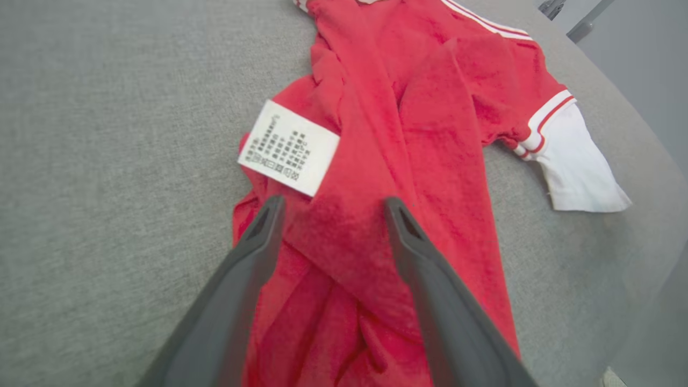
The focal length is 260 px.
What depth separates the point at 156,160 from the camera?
0.136m

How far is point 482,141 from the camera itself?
0.629 feet

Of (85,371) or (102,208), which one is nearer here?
(85,371)

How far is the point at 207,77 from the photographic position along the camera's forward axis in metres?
0.168

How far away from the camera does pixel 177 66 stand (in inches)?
6.54

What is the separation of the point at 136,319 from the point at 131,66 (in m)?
0.148

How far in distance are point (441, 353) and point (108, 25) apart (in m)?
0.263

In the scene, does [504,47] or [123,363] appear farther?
[504,47]

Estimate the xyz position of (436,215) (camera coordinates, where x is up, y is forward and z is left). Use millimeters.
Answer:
(-19, 163, -58)

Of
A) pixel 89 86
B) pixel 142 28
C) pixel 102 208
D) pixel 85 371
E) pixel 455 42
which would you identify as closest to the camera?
pixel 85 371

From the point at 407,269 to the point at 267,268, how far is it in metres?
0.043

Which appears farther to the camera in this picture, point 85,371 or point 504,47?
point 504,47

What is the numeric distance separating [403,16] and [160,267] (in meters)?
0.278

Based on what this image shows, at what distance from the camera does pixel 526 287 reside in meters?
0.173

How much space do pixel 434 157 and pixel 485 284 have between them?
8.3 cm

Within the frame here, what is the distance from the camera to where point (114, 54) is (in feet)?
0.526

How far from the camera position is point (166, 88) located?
15.6cm

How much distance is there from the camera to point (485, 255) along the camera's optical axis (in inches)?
6.16

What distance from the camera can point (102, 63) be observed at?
15.5cm

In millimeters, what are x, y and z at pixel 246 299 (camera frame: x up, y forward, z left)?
(-30, 67, 25)

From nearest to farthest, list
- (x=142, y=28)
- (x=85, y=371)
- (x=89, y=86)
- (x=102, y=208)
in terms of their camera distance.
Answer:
(x=85, y=371)
(x=102, y=208)
(x=89, y=86)
(x=142, y=28)

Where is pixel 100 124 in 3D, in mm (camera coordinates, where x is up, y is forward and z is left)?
(33, 137, 131)

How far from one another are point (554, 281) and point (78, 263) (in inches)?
11.05
